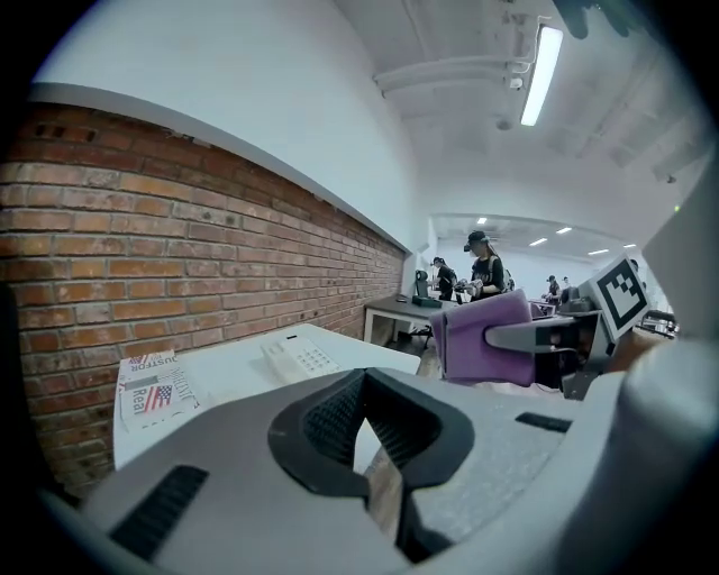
depth of pixel column 394, row 184 - 5.0ft
camera range to pixel column 273, row 167 - 1.8ft
more distant of pixel column 369, row 350 / pixel column 305, row 277 - pixel column 305, row 277
depth at pixel column 447, row 235 - 13.5ft
real distance pixel column 452, row 247 to pixel column 447, row 235 - 1.1ft
